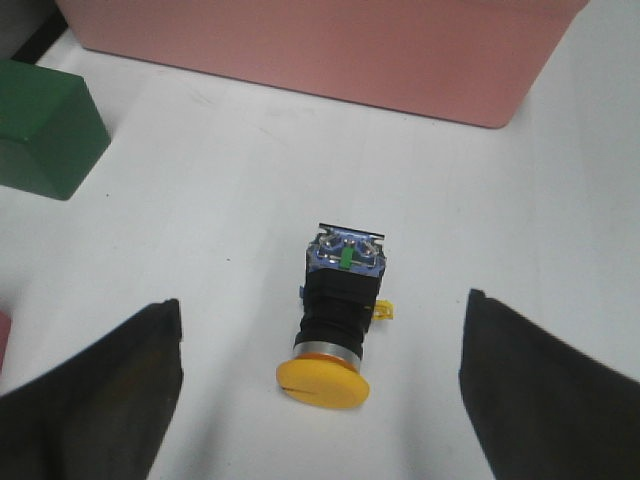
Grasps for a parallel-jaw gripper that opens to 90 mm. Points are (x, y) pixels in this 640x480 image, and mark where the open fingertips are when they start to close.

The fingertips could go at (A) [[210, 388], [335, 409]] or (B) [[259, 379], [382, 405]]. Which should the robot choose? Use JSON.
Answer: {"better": "B", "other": "finger_hits_object"}

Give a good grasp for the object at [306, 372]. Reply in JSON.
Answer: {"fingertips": [[274, 307], [393, 332]]}

